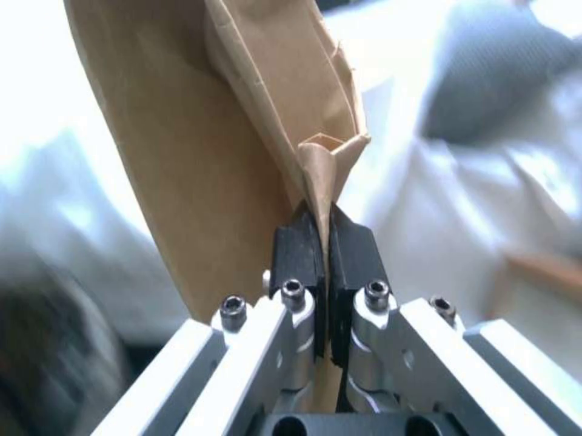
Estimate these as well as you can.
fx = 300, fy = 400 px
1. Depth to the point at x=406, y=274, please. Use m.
0.369 metres
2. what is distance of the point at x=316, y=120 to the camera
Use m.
0.151 metres
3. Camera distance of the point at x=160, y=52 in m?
0.153 metres
